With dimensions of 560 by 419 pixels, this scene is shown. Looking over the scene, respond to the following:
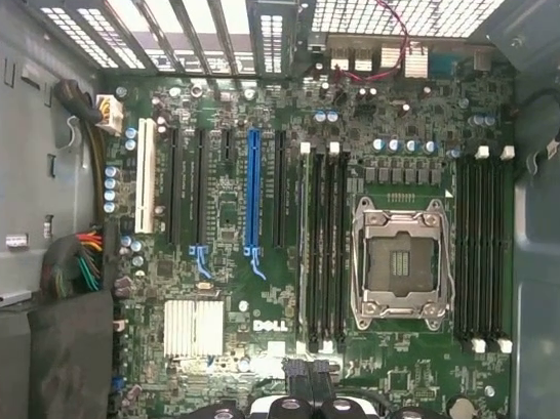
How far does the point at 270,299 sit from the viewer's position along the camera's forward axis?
0.31 m

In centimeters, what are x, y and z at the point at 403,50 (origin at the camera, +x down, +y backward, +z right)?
(-11.5, -29.4, 9.0)

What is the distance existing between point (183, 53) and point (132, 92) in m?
0.06

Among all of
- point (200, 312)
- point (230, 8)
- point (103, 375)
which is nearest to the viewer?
point (230, 8)

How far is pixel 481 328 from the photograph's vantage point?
0.31 metres

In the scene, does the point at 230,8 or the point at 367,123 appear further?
the point at 367,123

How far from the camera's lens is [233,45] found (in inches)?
10.57

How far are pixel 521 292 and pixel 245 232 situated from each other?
21.9 centimetres

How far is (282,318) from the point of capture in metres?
0.31

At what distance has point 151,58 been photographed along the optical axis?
0.29 m

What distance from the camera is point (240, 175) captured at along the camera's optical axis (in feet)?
1.04

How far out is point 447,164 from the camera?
0.32 metres

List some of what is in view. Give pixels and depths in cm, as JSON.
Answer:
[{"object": "ram", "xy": [305, 249], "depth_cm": 31.0}, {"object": "CPU socket", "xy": [401, 264], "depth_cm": 31.2}]

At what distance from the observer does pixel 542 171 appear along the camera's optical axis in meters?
0.29

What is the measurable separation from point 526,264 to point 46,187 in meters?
0.34

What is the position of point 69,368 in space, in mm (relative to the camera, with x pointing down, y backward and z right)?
(91, -229, -121)

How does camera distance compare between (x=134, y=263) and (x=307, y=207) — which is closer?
(x=307, y=207)

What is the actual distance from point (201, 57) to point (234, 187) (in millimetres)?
97
